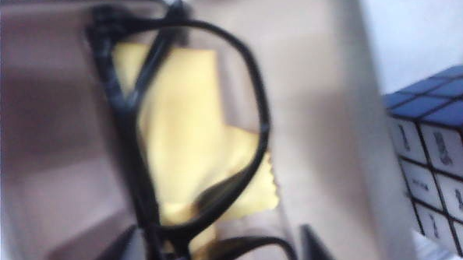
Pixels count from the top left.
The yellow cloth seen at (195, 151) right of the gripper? No
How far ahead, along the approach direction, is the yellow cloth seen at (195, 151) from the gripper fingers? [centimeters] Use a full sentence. The gripper's remaining advance to be level with the yellow cloth seen at (195, 151) is 2.7 cm.
